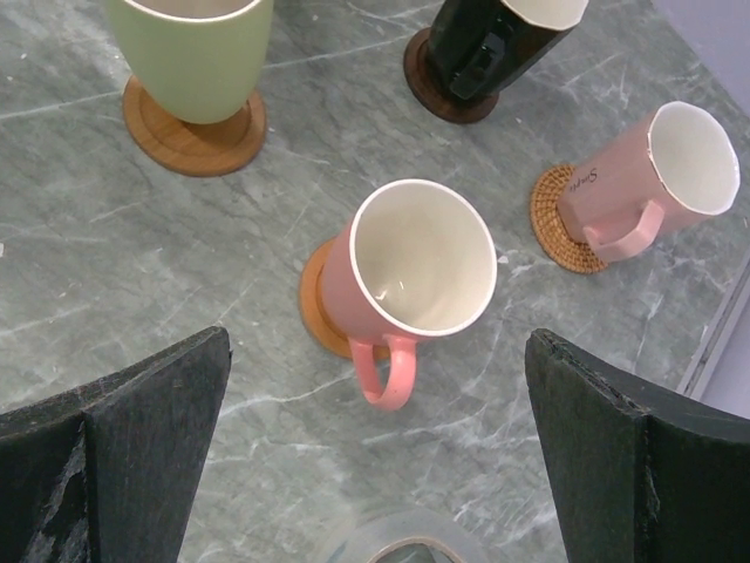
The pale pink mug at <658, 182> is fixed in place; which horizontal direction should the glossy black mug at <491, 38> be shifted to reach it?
right
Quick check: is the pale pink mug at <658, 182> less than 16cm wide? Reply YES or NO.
YES
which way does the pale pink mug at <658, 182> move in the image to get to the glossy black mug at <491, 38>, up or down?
up
